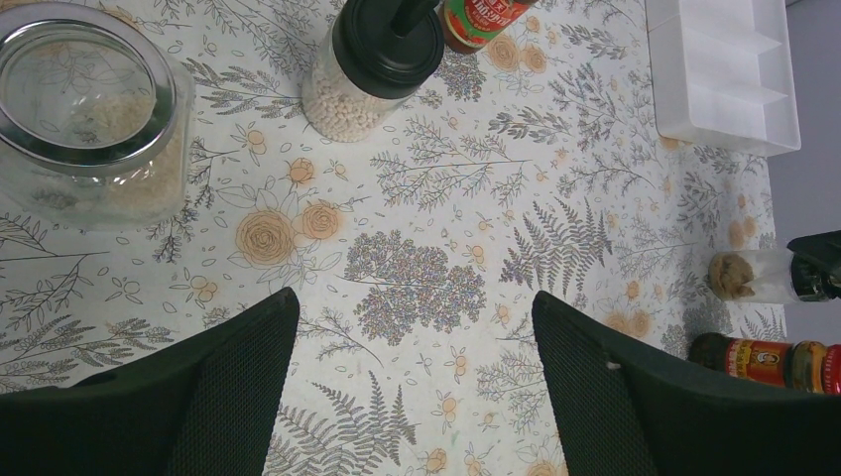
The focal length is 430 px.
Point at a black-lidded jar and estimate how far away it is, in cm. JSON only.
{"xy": [381, 52], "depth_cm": 23.2}
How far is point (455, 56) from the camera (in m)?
0.389
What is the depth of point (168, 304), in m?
0.267
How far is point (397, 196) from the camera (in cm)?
34.8
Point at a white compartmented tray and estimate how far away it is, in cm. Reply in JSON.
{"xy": [725, 106], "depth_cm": 59.9}
